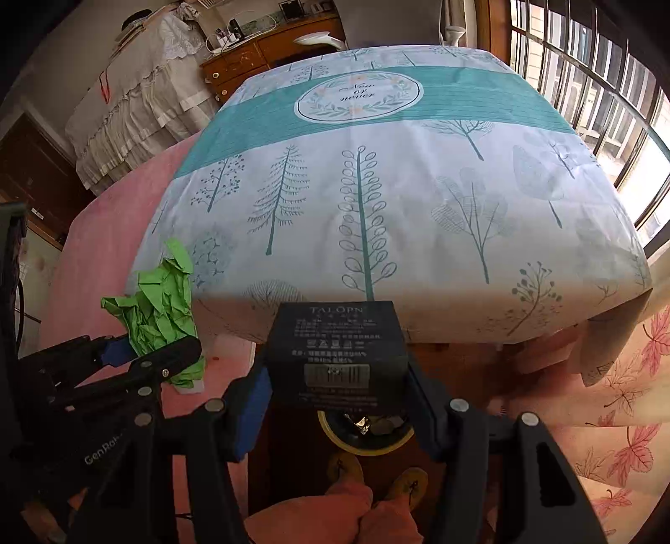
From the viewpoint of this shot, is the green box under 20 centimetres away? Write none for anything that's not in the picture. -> none
